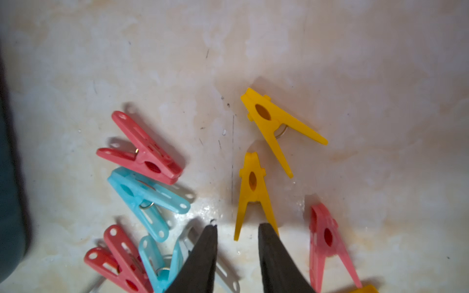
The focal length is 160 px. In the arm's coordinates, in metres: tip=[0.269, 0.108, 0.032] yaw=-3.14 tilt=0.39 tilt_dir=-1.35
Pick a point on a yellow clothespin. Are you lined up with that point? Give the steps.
Yellow clothespin: at (252, 193)
Where the gripper would land: (244, 221)
Gap right in the image ~ 0.005 m
Gap up in the image ~ 0.021 m
Image right, in the arm's axes = (cos(yaw), sin(yaw)) = (cos(-3.14), sin(-3.14)) = (-1.000, -0.002)
Image up, in the arm's axes = (-sin(yaw), cos(yaw)) = (0.002, -1.000)
Move = gap right * image right + gap up * image up = 0.005 * (-1.000, -0.002) + 0.021 * (0.002, -1.000) = (-0.005, -0.021) m
New position = tip + move = (0.269, 0.108) + (-0.005, -0.021) = (0.264, 0.087) m
Distance to move = sqrt((-0.005)**2 + (-0.021)**2) = 0.022 m
Lined up (within 0.02 m)? 0.022 >= 0.02, so no
